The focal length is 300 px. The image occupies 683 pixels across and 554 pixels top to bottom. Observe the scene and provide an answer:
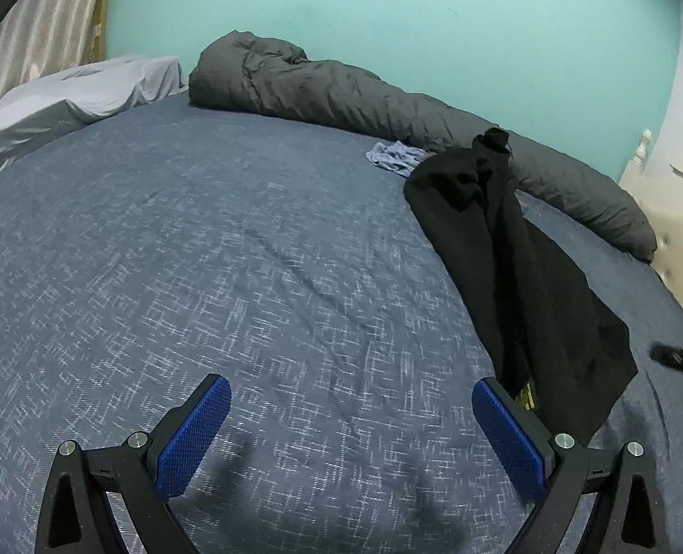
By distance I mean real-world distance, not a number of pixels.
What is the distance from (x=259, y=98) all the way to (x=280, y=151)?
0.311m

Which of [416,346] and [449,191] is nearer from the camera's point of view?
[416,346]

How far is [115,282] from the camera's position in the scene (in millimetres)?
209

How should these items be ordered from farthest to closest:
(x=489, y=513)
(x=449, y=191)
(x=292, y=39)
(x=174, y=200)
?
(x=292, y=39) → (x=449, y=191) → (x=174, y=200) → (x=489, y=513)

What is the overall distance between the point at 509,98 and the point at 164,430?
4.562ft

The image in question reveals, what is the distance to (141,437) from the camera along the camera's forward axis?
62 millimetres

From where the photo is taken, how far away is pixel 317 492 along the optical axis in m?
0.146

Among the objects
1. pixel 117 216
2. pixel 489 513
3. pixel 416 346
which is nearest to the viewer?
pixel 489 513

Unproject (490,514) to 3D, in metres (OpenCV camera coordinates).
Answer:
(0.111, 0.177, 0.146)

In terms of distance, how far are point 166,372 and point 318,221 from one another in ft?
0.820

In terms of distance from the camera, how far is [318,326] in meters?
0.240

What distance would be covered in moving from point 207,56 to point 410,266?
2.803 ft

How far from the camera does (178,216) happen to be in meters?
0.307

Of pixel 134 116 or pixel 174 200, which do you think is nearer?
pixel 174 200

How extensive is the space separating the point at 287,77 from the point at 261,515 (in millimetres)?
888

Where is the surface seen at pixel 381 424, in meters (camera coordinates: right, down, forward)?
(0.028, 0.106, 0.191)

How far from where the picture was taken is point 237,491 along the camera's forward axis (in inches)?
5.24

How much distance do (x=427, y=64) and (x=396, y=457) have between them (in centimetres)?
126.0

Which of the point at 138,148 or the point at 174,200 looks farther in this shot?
the point at 138,148

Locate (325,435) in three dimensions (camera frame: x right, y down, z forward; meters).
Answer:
(-0.011, 0.105, 0.176)

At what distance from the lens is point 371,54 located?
0.924 m

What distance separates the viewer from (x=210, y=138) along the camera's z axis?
0.533 m

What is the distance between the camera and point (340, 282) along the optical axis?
0.285 meters
